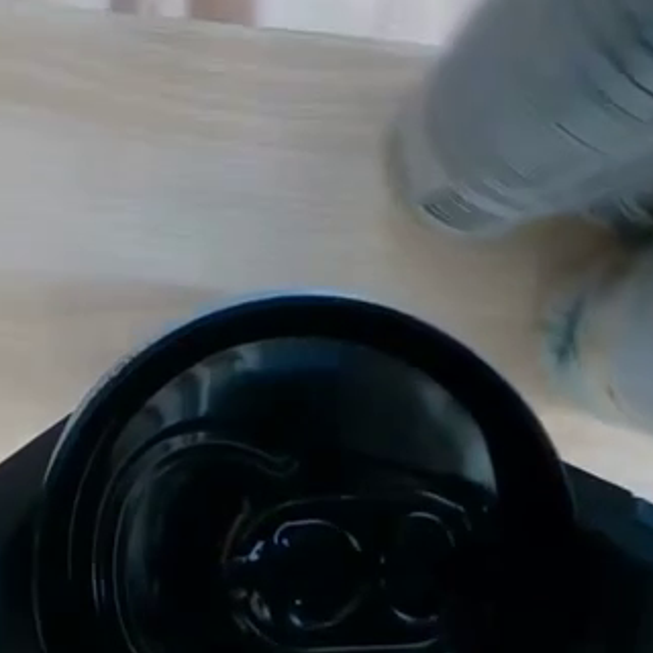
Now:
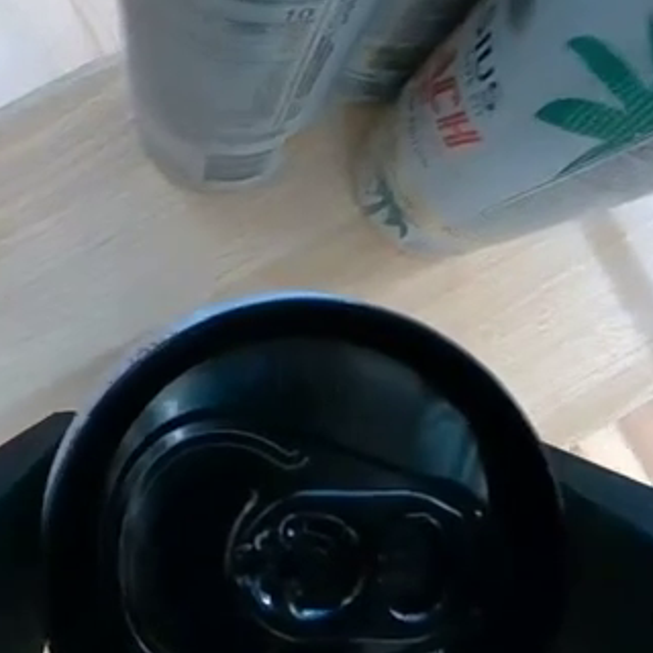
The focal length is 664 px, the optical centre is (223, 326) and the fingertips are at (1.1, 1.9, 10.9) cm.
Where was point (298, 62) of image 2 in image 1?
[608, 160]
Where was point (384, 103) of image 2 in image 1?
[621, 242]
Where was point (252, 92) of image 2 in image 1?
[540, 160]
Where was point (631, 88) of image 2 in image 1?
out of view
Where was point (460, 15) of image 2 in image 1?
out of view
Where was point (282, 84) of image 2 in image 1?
[571, 169]
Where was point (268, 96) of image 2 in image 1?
[548, 172]
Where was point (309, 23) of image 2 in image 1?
out of view
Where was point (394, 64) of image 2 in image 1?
out of view
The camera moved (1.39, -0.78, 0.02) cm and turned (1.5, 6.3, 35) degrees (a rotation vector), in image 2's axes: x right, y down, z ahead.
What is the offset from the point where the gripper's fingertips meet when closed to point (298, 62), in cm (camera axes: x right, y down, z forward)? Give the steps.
In image 1: (608, 160)
Lens distortion: small
Corrected for the turn = (608, 160) rotated by (-1.5, -6.3, -35) degrees = (369, 25)
Disparity in x = 369 - 298 = 71 px
Pixels from centre = 369 - 223 = 146 px
Depth = (focal length · move right - pixels from centre · move ahead) / disparity = (664 · 1.39 - 146 · 0.02) / 71 = (922.96 - 2.92) / 71 = 920.04 / 71 = 13.0 cm
Right of the camera = (x - centre x) · depth / focal length = (298 - 223) · 13.0 / 664 = 1.5 cm
Down from the camera = (y - centre y) · depth / focal length = (62 - 326) · 13.0 / 664 = -5.2 cm
From the fingertips = (right, down, depth) - fingertips = (1.5, -5.2, 13.0) - (1.1, 1.9, 10.9) = (0.4, -7.1, 2.1) cm
Between the fingers? no
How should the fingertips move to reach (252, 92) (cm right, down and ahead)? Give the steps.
In image 1: (540, 160)
Lens distortion: small
Corrected for the turn = (540, 160) rotated by (-1.5, -6.3, -35) degrees = (318, 59)
Disparity in x = 318 - 252 = 66 px
Pixels from centre = 318 - 223 = 95 px
Depth = (focal length · move right - pixels from centre · move ahead) / disparity = (664 · 1.39 - 95 · 0.02) / 66 = (922.96 - 1.9) / 66 = 921.06 / 66 = 14.0 cm
Right of the camera = (x - centre x) · depth / focal length = (252 - 223) · 14.0 / 664 = 0.6 cm
Down from the camera = (y - centre y) · depth / focal length = (92 - 326) · 14.0 / 664 = -4.9 cm
From the fingertips = (right, down, depth) - fingertips = (0.6, -4.9, 14.0) - (1.1, 1.9, 10.9) = (-0.5, -6.8, 3.1) cm
Between the fingers? no
